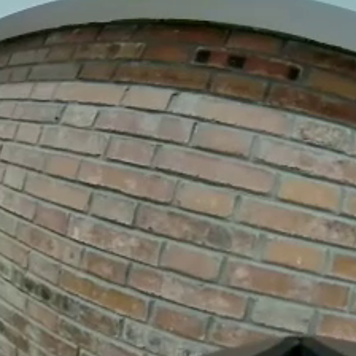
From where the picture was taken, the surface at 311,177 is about 14 in away.
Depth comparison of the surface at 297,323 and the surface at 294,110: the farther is the surface at 294,110.
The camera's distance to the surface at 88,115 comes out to 23 in.
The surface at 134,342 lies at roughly 17 in from the camera.
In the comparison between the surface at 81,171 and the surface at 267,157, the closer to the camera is the surface at 267,157.
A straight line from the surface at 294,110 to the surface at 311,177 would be 5 in long.
